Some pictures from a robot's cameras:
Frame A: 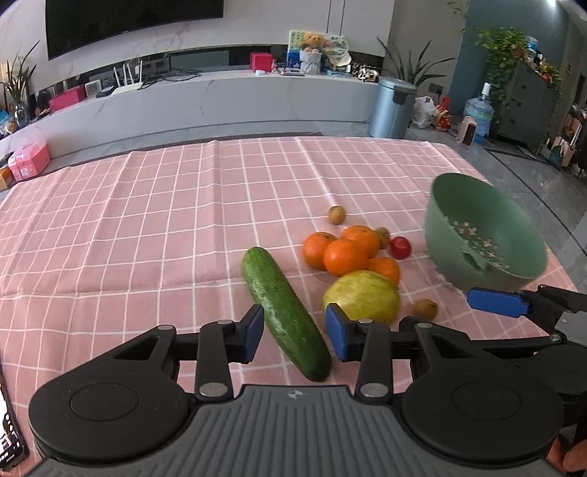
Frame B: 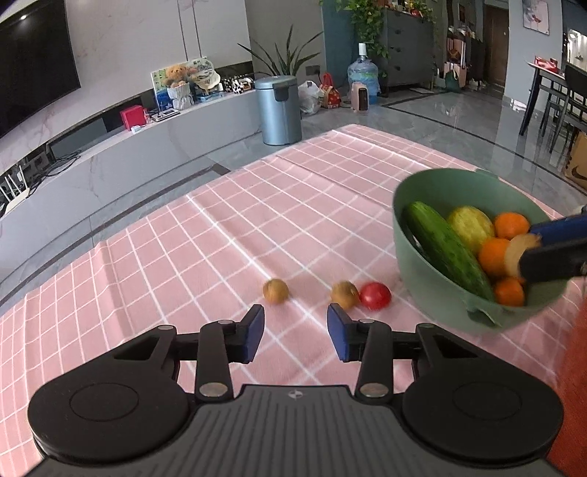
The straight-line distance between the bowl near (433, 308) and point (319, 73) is 2.430 m.
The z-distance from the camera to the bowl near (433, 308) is 0.202 m.
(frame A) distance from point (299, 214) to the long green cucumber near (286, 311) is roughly 0.174 m
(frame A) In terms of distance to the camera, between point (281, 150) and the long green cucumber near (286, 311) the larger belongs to point (281, 150).
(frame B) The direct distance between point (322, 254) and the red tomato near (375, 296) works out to 0.088 m.
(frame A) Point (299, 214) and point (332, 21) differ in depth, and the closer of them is point (299, 214).
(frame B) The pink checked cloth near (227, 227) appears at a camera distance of 0.354 m.
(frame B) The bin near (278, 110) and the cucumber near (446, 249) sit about 1.399 m from each other.
